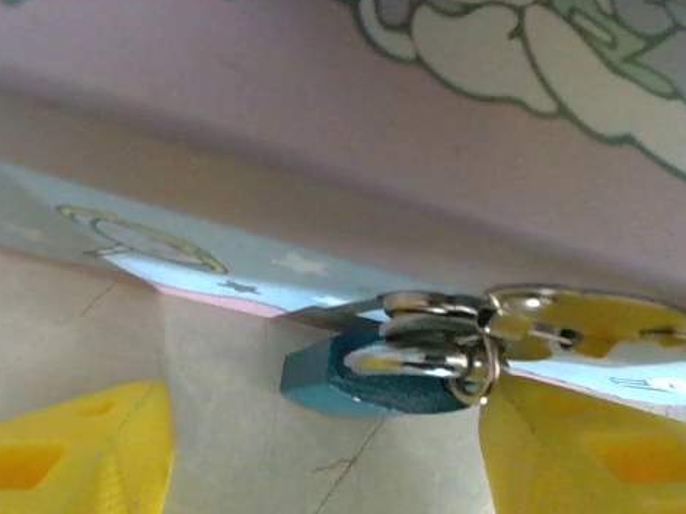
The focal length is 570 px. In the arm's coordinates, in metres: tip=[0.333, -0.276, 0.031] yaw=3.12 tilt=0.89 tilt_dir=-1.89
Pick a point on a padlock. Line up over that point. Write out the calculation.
Padlock: pixel (364, 382)
Where the gripper would land: (324, 407)
Offset right in the picture ≈ 0.001 m
Offset up in the picture ≈ 0.004 m
Picture right, in the arm's axes = (cos(yaw), sin(yaw)) = (cos(3.12), sin(3.12)) = (-1.000, 0.022)
Picture up, in the arm's axes = (-sin(yaw), cos(yaw)) = (-0.022, -1.000)
Move = offset right * picture right + offset up * picture up = 0.001 * (-1.000, 0.022) + 0.004 * (-0.022, -1.000) = (-0.001, -0.004) m
New position = tip + move = (0.333, -0.276) + (-0.001, -0.004) = (0.332, -0.280) m
Distance to move = sqrt((-0.001)^2 + (-0.004)^2) = 0.004 m
Lined up to begin with (within 0.02 m)? 0.004 < 0.02, so yes
